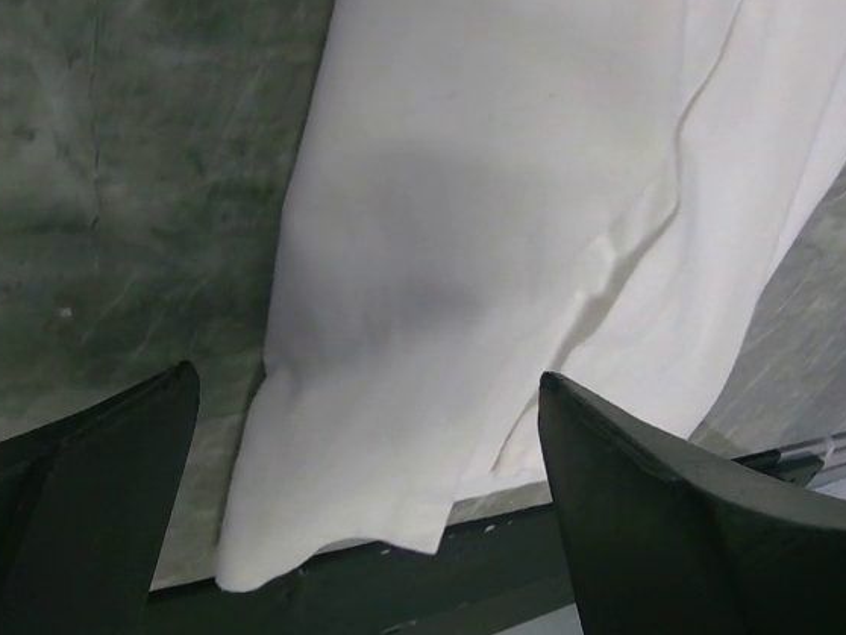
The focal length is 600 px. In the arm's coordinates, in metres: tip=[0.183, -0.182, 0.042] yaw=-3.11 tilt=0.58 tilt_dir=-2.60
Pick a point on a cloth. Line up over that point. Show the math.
Cloth: pixel (570, 149)
Going straight down, the gripper lands at: (314, 316)
Error right in the image ≈ 0.084 m
Error up in the image ≈ 0.037 m
Image right, in the arm's axes = (cos(yaw), sin(yaw)) = (cos(-3.11), sin(-3.11)) = (-1.000, -0.032)
Image up, in the arm's axes = (-sin(yaw), cos(yaw)) = (0.032, -1.000)
Move = error right × image right + error up × image up = 0.084 × (-1.000, -0.032) + 0.037 × (0.032, -1.000) = (-0.083, -0.040) m
Goal = tip + move = (0.183, -0.182) + (-0.083, -0.040) = (0.100, -0.222) m
Distance to move = √((-0.083)² + (-0.040)²) = 0.092 m
Already lined up (within 0.02 m)? 0.092 ≥ 0.02, so no
